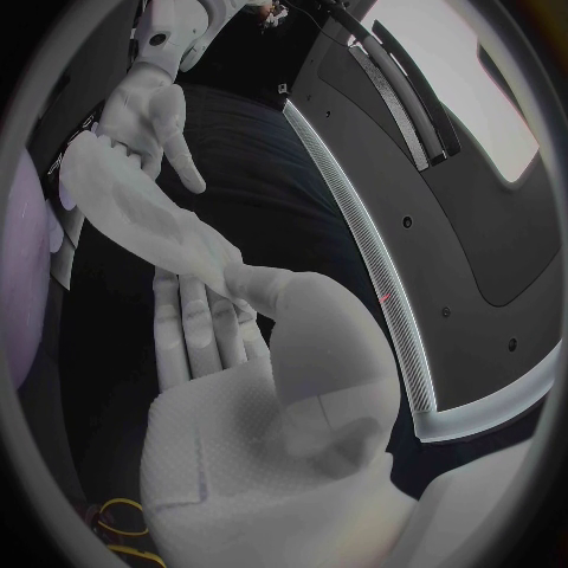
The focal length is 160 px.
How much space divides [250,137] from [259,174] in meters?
0.510

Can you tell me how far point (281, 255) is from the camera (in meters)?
0.882

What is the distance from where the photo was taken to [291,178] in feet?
4.262

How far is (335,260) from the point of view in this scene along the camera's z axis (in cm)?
113.2

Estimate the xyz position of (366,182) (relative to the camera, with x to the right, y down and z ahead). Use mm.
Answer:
(866, -810, 1340)

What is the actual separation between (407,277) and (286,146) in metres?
1.655

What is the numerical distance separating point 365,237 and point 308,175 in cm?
76.0

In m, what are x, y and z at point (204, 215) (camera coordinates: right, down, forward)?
(-0.376, -0.269, 0.712)

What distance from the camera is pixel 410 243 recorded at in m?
1.032

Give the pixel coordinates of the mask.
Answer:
(131, 201)

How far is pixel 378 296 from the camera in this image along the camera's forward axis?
125.5cm

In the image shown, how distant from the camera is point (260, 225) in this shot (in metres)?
0.886

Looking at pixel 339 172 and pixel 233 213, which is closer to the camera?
pixel 233 213

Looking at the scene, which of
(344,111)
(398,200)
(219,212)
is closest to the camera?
(219,212)

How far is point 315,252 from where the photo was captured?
1047 mm

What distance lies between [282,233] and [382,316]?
40.98 inches

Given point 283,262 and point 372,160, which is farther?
point 372,160

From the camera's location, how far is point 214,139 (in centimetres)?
99.9
